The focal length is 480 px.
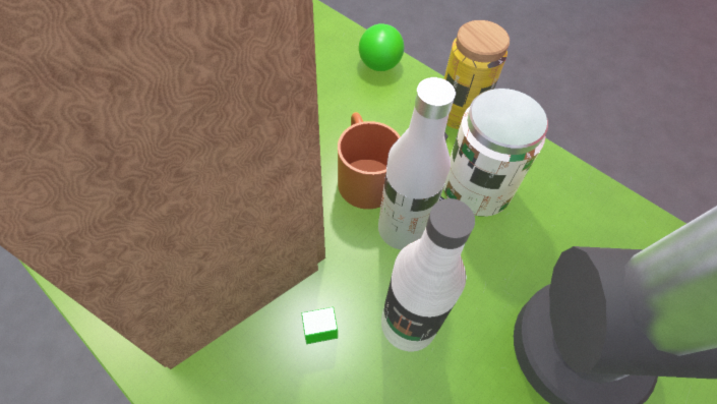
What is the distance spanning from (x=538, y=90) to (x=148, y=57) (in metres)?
1.71

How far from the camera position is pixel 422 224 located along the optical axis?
0.51 m

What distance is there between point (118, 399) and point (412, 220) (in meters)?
1.00

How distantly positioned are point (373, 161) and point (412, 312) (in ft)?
0.86

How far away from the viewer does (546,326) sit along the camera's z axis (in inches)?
19.12

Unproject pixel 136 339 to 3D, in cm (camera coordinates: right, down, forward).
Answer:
(-18.3, 11.3, 39.4)

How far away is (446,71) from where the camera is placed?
0.60 m

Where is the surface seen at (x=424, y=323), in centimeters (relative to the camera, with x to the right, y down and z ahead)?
(5.7, 10.5, 41.8)

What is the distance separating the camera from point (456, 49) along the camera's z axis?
1.860 feet

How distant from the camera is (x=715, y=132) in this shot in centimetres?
164.1

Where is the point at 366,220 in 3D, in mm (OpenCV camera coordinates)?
(10, 22, 580)

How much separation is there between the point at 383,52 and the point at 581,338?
44.3 centimetres

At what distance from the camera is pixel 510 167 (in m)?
0.49

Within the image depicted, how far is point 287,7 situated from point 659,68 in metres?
1.99

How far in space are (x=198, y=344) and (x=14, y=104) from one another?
1.134 ft

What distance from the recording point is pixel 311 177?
39.6 cm

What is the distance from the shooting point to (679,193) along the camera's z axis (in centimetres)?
150.6

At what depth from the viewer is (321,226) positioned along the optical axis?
1.573 feet
